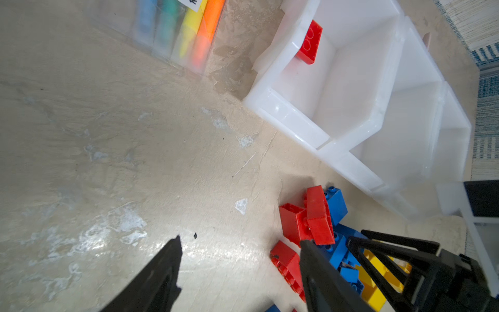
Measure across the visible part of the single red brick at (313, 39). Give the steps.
True span ≈ 5.1 cm
Opposite edges: (303, 61), (320, 26)
Span in the image = √((320 − 303)² + (61 − 26)²) = 39 px
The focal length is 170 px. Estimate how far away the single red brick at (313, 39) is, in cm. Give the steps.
Distance = focal length × true span / span in the image = 170 × 5.1 / 39 = 22.2 cm
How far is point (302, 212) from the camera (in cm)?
20.3
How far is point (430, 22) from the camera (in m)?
0.414
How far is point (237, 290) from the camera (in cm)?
19.9
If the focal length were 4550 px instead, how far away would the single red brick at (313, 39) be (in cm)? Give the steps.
Distance = focal length × true span / span in the image = 4550 × 5.1 / 39 = 595.0 cm
